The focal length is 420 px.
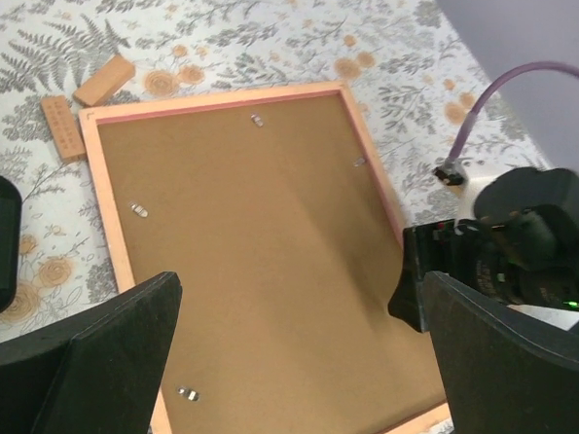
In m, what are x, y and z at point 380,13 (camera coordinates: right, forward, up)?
(0.148, 0.670, 0.329)

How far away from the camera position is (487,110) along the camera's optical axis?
2.146 feet

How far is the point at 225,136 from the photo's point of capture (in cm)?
50.8

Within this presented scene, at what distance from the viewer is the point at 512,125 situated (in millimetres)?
658

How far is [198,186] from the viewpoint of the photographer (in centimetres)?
47.5

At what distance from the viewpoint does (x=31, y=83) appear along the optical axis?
0.478 m

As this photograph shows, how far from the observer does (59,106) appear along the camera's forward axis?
467 millimetres

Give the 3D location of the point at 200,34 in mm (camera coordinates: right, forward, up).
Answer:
(-117, 562, 242)

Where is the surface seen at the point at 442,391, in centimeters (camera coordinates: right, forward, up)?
(17.3, 46.0, -19.8)

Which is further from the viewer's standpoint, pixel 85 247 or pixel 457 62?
pixel 457 62

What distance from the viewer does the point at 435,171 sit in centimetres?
40.3

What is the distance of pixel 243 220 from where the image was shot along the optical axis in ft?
1.558

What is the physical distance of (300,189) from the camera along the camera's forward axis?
1.664ft

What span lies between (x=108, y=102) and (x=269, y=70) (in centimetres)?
20.8

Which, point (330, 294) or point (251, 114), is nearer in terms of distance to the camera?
point (330, 294)

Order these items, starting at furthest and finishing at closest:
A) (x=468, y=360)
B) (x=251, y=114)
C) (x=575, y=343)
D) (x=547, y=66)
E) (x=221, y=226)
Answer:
1. (x=547, y=66)
2. (x=251, y=114)
3. (x=221, y=226)
4. (x=468, y=360)
5. (x=575, y=343)

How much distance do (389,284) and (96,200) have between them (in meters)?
0.339

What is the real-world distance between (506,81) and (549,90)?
0.069m

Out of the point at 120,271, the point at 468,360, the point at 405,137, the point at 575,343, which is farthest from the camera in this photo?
the point at 405,137

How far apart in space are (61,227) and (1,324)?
0.337ft

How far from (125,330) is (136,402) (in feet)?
0.073

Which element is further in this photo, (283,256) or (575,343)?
(283,256)

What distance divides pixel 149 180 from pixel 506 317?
0.425 m
